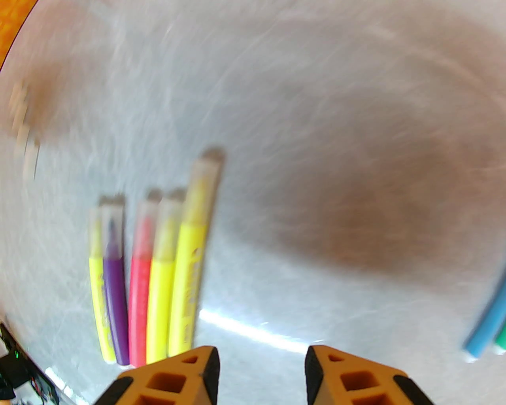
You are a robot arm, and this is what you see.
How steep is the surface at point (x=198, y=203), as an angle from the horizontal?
9°

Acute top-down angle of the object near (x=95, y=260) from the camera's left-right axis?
88°

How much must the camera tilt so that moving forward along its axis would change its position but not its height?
77°

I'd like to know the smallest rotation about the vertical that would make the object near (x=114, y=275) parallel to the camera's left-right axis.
90°

